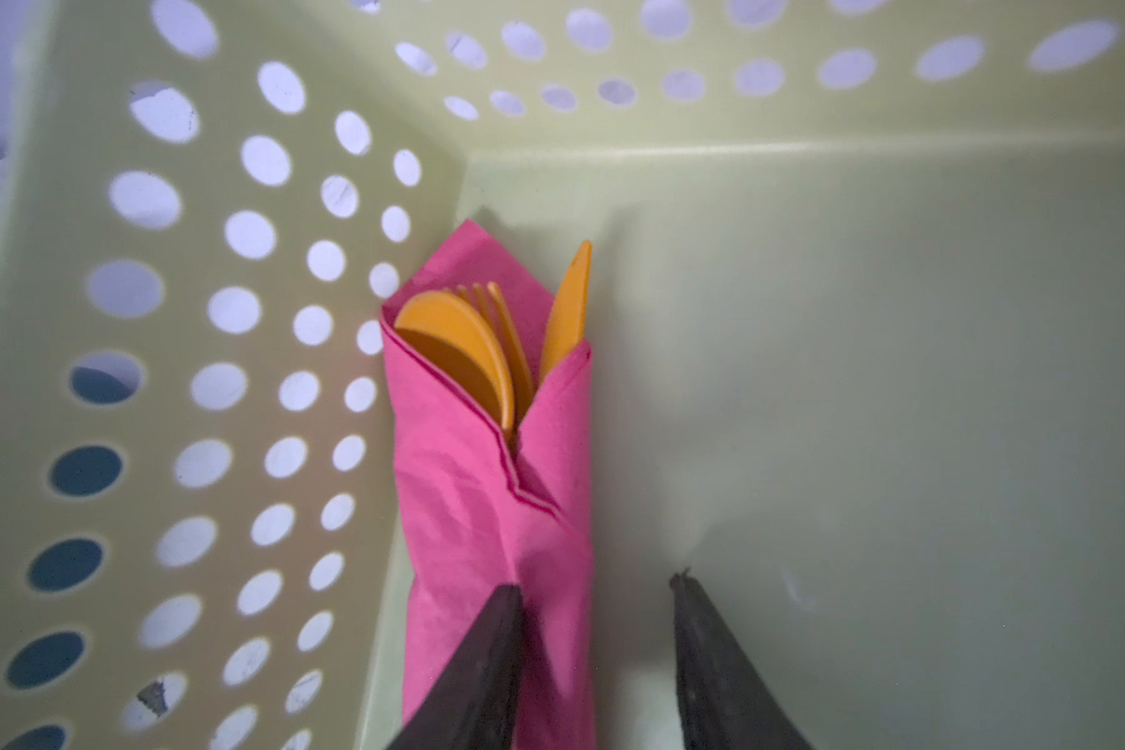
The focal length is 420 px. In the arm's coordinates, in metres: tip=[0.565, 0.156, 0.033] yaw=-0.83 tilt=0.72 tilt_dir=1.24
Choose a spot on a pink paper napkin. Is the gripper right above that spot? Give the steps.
Pink paper napkin: pixel (494, 511)
Spot straight below the gripper: (587, 603)
Gap right in the picture ≈ -0.019 m
Gap up in the picture ≈ 0.018 m
Picture right, in the arm's axes = (cos(yaw), sin(yaw)) = (cos(-0.83), sin(-0.83)) = (0.675, -0.738)
Picture up, in the arm's axes = (-sin(yaw), cos(yaw)) = (0.738, 0.675)
Move = gap right × picture right + gap up × picture up = -0.019 × (0.675, -0.738) + 0.018 × (0.738, 0.675) = (0.000, 0.026) m
Goal = tip + move = (0.565, 0.156) + (0.000, 0.026) = (0.565, 0.182) m
Distance to move = √(0.000² + 0.026²) = 0.026 m
Lined up (within 0.02 m)? 0.026 ≥ 0.02, so no
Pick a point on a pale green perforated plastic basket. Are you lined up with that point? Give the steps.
Pale green perforated plastic basket: pixel (881, 199)
Spot straight below the gripper: (587, 603)
Gap right in the picture ≈ 0.064 m
Gap up in the picture ≈ 0.079 m
Picture right, in the arm's axes = (cos(yaw), sin(yaw)) = (cos(-0.83), sin(-0.83)) = (0.675, -0.738)
Picture up, in the arm's axes = (-sin(yaw), cos(yaw)) = (0.738, 0.675)
Move = gap right × picture right + gap up × picture up = 0.064 × (0.675, -0.738) + 0.079 × (0.738, 0.675) = (0.102, 0.006) m
Goal = tip + move = (0.565, 0.156) + (0.102, 0.006) = (0.667, 0.162) m
Distance to move = √(0.102² + 0.006²) = 0.102 m
Lined up (within 0.02 m)? 0.102 ≥ 0.02, so no
